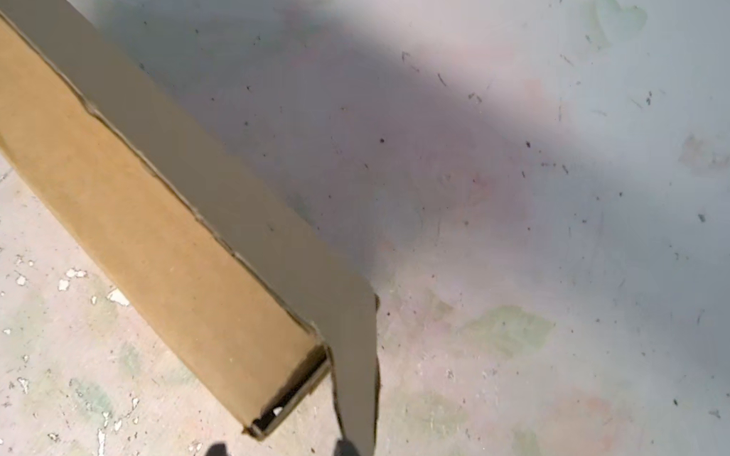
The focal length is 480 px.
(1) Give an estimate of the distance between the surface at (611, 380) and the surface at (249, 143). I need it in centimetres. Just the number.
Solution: 26.0
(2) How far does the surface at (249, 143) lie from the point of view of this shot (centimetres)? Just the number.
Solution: 32.9
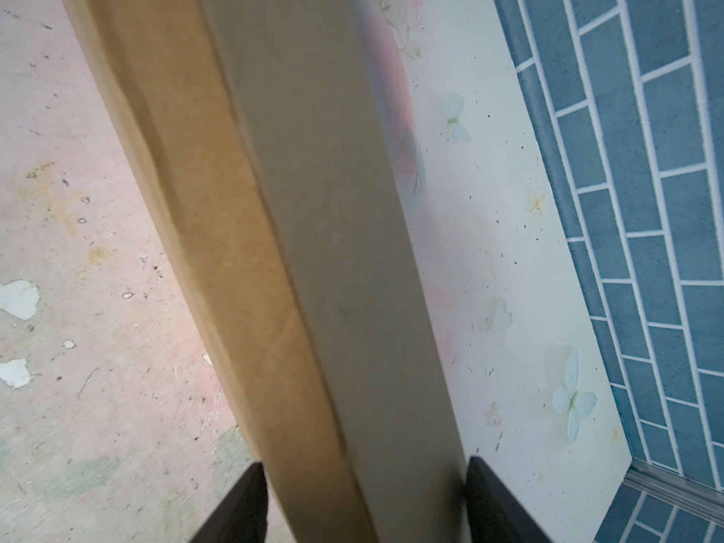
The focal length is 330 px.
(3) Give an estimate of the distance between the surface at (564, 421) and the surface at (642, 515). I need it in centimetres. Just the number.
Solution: 28.9
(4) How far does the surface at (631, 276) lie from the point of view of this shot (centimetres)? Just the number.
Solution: 41.9
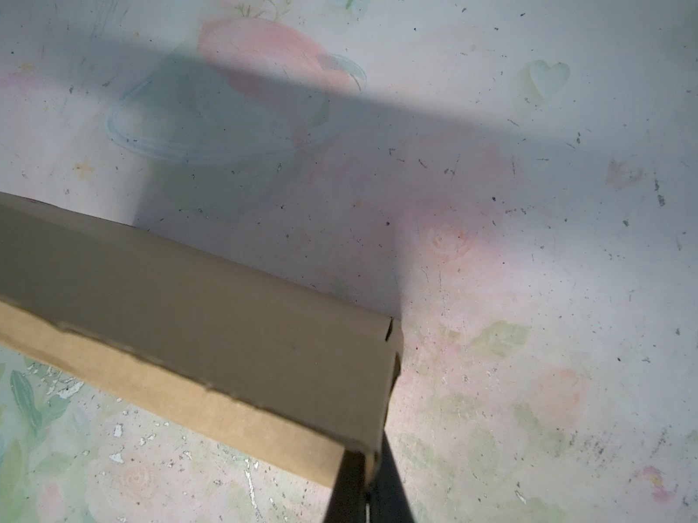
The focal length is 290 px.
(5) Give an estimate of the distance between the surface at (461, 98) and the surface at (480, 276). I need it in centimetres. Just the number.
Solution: 15.5
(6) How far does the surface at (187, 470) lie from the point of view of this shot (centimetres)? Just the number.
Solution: 28.5
